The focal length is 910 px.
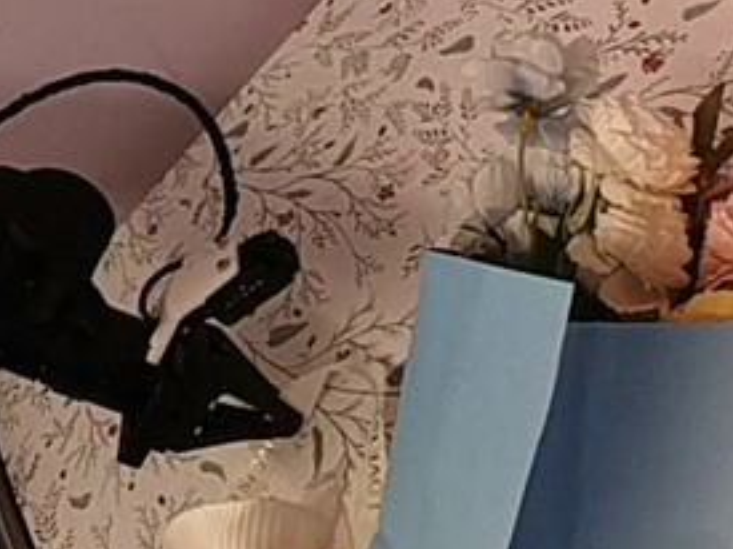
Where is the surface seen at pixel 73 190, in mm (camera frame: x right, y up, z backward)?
(-148, 41, -442)

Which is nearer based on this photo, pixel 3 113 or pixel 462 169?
pixel 462 169

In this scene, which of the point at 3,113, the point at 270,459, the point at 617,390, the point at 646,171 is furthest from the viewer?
the point at 3,113

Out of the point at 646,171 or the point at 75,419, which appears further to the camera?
the point at 75,419

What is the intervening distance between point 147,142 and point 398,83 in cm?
30.8

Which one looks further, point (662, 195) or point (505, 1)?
point (505, 1)

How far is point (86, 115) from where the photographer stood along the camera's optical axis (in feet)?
2.738

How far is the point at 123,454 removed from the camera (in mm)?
484

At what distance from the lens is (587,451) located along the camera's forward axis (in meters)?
0.372

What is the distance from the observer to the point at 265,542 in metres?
0.096

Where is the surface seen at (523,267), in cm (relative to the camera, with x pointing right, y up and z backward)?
(7.4, 0.2, -42.3)

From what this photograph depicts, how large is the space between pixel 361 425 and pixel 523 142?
0.200 metres

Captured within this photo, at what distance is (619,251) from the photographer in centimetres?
39.9

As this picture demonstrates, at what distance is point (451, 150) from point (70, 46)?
40.4cm

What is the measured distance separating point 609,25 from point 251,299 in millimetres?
307

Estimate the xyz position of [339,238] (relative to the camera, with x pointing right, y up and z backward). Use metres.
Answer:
(-0.019, 0.025, -0.630)

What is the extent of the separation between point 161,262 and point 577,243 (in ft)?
1.416

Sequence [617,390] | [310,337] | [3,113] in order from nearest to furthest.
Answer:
[617,390] < [310,337] < [3,113]

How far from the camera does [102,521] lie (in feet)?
1.995

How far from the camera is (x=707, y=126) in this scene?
413 mm

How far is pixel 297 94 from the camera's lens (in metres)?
0.764

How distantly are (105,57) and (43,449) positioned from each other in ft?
1.223

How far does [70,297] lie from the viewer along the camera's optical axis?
44.7 centimetres
